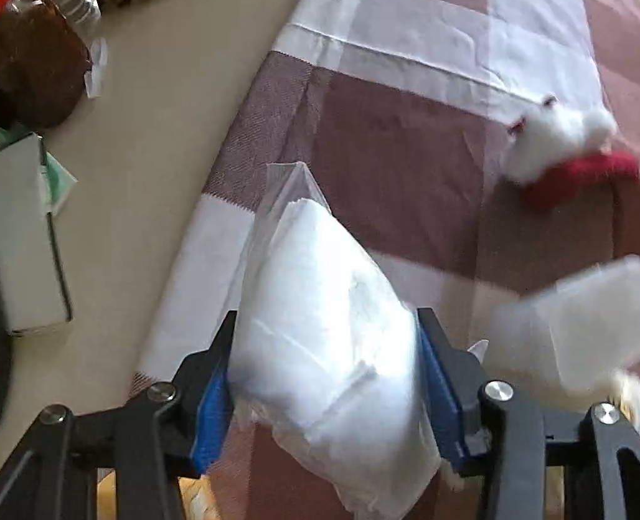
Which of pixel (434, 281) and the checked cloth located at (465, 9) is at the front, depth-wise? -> Pixel (434, 281), it seems.
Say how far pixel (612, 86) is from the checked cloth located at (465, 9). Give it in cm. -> ~14.1 centimeters
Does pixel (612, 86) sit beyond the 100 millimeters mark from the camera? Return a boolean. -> true
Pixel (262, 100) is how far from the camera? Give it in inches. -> Close to 8.8 inches.
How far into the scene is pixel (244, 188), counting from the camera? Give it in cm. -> It's about 21.4 centimeters away.
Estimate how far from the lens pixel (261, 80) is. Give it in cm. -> Close to 22.6 centimeters.
